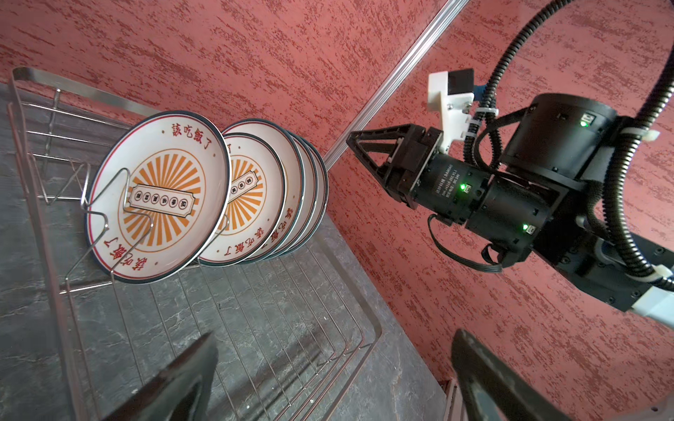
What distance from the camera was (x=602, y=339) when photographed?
0.50 metres

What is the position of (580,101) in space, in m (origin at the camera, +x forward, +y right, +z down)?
(0.177, 0.184, -0.075)

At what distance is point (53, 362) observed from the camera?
195mm

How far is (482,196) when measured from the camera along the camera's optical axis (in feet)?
0.71

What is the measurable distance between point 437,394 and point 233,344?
501 mm

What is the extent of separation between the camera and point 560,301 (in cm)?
53.6

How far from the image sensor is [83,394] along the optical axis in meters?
0.20

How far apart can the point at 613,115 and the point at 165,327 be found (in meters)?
0.44

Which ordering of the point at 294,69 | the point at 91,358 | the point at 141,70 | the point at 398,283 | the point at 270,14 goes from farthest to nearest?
1. the point at 398,283
2. the point at 294,69
3. the point at 270,14
4. the point at 141,70
5. the point at 91,358

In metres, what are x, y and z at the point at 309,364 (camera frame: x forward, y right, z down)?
(0.363, -0.038, 0.222)

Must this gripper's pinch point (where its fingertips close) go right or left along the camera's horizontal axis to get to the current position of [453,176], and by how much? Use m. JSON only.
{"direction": "right", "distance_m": 0.114}

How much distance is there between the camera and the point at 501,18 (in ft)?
2.13

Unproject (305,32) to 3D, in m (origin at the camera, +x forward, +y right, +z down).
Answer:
(0.521, -0.063, -0.365)

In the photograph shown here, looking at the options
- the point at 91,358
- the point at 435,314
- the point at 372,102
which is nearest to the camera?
the point at 91,358

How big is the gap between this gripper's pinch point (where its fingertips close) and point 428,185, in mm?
184

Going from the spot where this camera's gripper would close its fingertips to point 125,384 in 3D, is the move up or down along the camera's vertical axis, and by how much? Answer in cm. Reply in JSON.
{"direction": "down", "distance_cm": 9.8}

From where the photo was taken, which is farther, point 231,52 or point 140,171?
point 231,52

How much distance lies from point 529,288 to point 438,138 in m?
0.56

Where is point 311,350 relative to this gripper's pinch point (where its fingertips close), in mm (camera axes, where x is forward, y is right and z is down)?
(289, -37, 163)

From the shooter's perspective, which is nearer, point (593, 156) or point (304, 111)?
point (593, 156)

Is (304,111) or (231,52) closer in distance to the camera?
(231,52)

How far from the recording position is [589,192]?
0.19m

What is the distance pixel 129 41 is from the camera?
0.38 meters

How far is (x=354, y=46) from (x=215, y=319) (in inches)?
25.67

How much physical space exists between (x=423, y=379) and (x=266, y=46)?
2.533ft

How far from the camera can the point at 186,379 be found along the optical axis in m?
0.07

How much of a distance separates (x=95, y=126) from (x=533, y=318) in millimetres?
948
